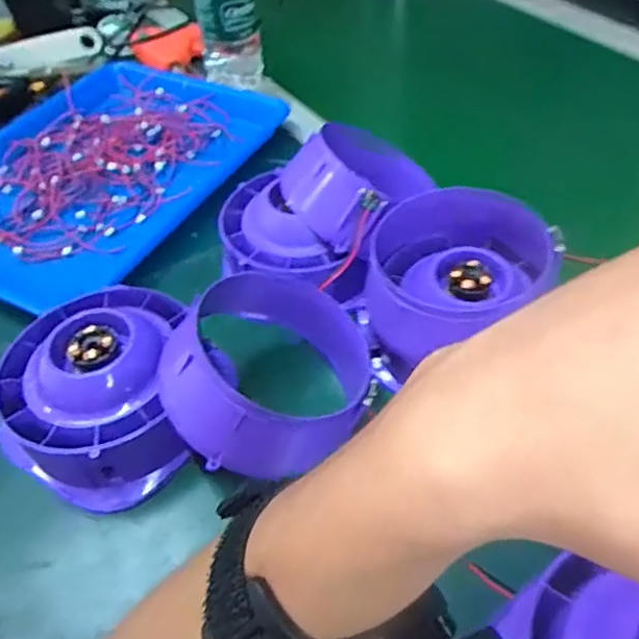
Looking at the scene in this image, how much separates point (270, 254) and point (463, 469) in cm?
35.3

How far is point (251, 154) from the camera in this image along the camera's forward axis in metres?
0.612

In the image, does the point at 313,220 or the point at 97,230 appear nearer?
the point at 313,220

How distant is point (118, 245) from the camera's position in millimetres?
539

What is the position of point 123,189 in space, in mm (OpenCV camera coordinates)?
(-183, -124, 583)

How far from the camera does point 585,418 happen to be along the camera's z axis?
10.3cm

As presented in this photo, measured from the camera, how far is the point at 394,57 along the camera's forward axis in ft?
3.569

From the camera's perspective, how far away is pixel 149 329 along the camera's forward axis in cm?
39.7

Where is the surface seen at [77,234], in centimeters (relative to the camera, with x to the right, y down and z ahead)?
(-21.0, -7.6, 54.5)

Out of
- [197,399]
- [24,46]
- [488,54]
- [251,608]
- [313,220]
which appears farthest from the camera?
[488,54]

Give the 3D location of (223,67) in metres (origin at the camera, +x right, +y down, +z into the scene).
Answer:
(-0.108, -0.289, 0.695)

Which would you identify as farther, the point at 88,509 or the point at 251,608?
the point at 88,509

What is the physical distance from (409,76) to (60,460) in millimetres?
961

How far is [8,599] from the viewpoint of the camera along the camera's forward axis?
353 millimetres

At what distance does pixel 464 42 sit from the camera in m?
1.105

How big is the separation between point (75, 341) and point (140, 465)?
87mm

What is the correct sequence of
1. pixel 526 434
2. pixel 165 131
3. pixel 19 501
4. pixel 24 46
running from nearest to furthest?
pixel 526 434
pixel 19 501
pixel 165 131
pixel 24 46

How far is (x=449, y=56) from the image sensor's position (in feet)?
3.635

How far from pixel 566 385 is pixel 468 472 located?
0.025m

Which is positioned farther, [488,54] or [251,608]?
[488,54]

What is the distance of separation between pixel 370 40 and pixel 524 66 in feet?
0.977

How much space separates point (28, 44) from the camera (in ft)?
2.318

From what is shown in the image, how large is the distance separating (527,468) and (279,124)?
57.1cm
